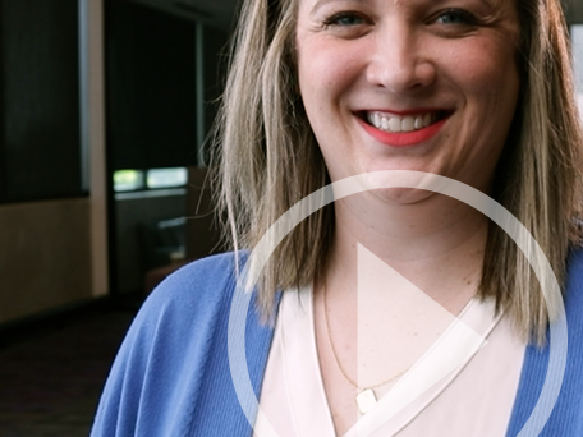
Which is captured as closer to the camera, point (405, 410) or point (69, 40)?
point (405, 410)

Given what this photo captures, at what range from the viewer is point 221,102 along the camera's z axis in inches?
55.2

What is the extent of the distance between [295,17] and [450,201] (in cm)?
23

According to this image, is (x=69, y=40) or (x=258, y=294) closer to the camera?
(x=258, y=294)

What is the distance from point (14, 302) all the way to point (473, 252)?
7998 mm

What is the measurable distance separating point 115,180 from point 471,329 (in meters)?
9.31

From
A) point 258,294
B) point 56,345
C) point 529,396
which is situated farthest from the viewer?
point 56,345

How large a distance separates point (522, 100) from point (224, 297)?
35 centimetres

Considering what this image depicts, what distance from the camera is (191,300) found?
118 centimetres

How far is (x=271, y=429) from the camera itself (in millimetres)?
1057

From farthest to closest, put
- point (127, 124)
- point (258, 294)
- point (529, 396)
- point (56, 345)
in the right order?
point (127, 124) → point (56, 345) → point (258, 294) → point (529, 396)

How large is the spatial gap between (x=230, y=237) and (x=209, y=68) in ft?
31.6

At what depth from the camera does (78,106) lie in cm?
1012

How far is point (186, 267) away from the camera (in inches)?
48.8

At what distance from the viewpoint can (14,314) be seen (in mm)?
8747

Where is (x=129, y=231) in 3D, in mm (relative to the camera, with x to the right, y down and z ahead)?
(-1418, 124, 10401)

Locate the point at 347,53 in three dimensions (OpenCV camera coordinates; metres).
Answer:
(0.05, -0.15, 1.03)

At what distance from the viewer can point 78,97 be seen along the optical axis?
10.1 metres

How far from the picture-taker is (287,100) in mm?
1203

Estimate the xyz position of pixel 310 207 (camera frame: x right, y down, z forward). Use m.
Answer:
(0.02, -0.01, 1.21)

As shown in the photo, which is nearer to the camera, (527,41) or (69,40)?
(527,41)

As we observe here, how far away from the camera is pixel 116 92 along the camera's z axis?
10.2 m

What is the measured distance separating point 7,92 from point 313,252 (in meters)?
8.06
